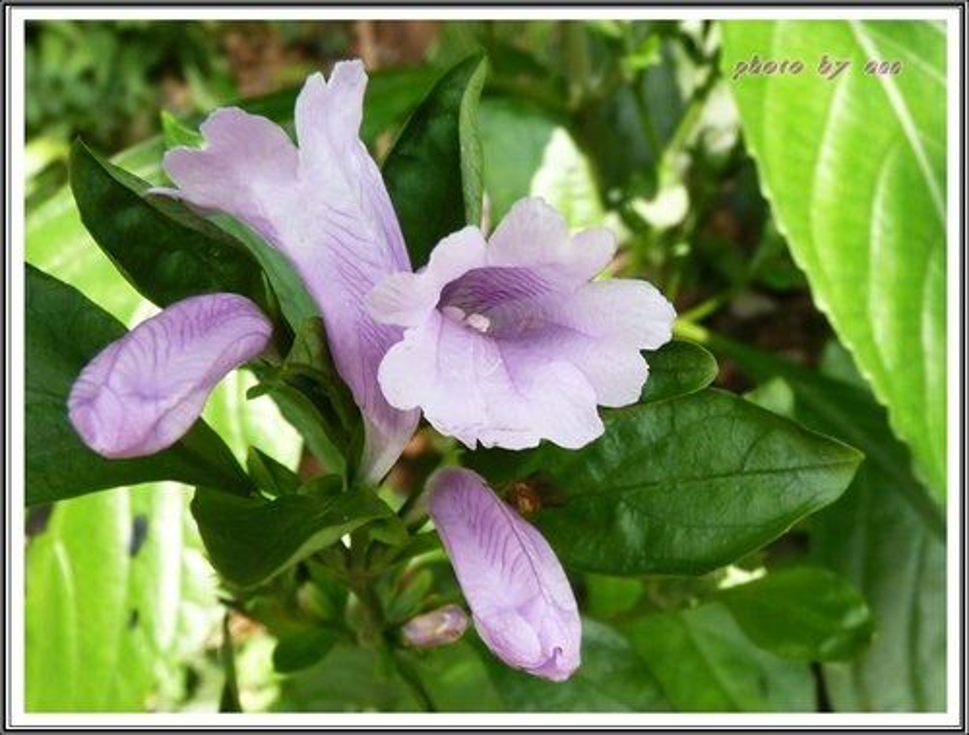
What depth does the camera see the bright green leaf at column 863, row 196 at?
=> About 24.2cm.
